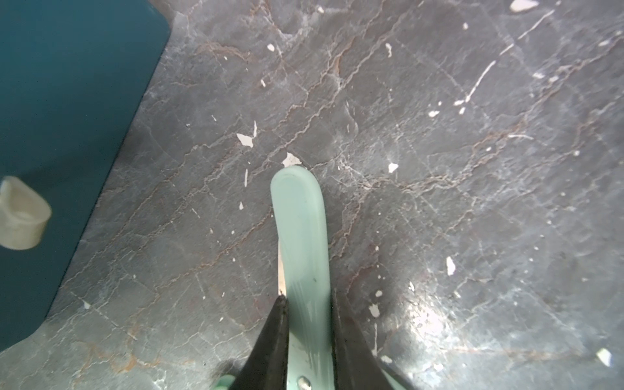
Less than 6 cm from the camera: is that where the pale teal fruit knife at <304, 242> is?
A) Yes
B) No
B

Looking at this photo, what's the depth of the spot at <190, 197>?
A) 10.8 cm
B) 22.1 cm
A

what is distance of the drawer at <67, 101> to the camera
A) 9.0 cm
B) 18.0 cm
A

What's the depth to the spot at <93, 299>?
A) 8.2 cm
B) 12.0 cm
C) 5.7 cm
B

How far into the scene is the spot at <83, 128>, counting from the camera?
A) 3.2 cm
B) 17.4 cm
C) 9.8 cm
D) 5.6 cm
C

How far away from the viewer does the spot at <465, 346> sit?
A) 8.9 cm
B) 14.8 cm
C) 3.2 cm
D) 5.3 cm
A

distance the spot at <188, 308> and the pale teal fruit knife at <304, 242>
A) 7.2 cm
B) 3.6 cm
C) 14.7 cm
A

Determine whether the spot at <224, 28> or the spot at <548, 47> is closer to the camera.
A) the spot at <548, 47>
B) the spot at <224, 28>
A

